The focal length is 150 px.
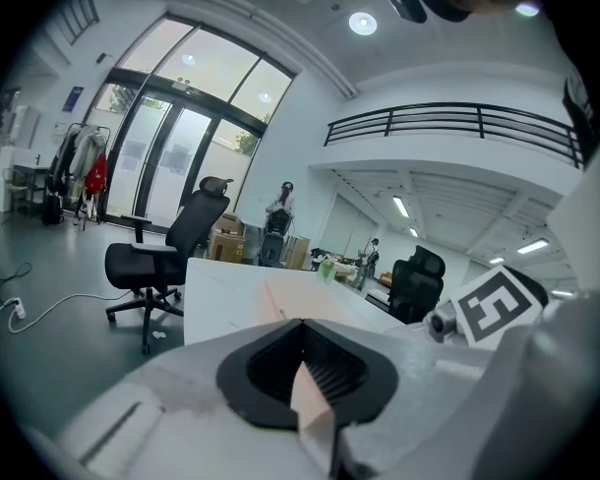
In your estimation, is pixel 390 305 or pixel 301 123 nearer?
pixel 390 305

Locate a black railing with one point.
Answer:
(452, 114)

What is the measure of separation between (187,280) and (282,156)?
9.955ft

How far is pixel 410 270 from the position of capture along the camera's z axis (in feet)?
2.648

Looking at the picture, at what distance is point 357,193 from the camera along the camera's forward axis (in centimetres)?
416.0

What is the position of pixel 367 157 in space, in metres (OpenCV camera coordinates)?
(1.059, -1.299, 2.053)

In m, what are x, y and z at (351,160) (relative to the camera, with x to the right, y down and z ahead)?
(0.876, -1.350, 2.279)

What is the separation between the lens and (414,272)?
79.5 centimetres

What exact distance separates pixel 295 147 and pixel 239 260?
2498 millimetres

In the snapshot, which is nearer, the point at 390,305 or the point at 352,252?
the point at 390,305

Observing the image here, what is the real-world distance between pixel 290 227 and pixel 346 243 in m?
2.267

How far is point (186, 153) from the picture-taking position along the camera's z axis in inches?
76.37

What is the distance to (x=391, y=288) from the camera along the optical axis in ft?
2.685

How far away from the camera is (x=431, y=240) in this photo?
13.051 ft

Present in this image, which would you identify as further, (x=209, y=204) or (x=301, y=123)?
(x=301, y=123)

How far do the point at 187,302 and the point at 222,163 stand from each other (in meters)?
2.868

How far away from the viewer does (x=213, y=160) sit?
226.7cm

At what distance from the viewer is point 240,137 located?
93.35 inches
